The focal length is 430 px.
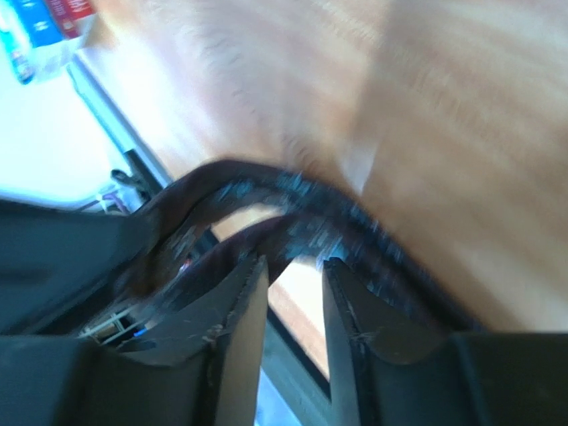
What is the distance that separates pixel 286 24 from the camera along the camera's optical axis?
0.449ft

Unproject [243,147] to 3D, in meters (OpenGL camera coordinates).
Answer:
(-0.020, 0.033, -0.215)

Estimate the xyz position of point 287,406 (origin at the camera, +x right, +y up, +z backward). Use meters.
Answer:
(0.004, -0.188, -0.420)

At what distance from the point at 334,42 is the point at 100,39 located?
30.5 cm

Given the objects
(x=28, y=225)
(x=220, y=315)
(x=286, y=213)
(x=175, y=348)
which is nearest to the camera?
(x=175, y=348)

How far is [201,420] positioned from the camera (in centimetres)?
6.1

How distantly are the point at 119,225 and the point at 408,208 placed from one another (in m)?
0.092

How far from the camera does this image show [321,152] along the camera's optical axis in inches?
6.14

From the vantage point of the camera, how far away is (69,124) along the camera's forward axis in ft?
2.129

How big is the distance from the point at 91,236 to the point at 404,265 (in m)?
0.102

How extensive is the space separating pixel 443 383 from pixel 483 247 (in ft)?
0.275

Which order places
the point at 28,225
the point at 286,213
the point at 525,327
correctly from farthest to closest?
the point at 286,213
the point at 28,225
the point at 525,327

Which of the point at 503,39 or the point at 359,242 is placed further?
the point at 359,242

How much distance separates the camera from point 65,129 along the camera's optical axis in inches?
25.55

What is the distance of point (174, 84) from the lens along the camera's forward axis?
0.845 feet

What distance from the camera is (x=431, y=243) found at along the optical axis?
12.9cm

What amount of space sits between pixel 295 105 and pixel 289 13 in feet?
0.107

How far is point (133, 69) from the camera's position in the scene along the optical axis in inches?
12.54

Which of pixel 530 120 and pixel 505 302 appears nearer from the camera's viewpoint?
pixel 530 120

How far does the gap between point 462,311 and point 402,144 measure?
2.17 inches

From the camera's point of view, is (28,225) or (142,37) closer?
(28,225)

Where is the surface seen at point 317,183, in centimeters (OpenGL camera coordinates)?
(1.3, 1.1, -16.1)

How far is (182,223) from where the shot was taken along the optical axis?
15.9cm
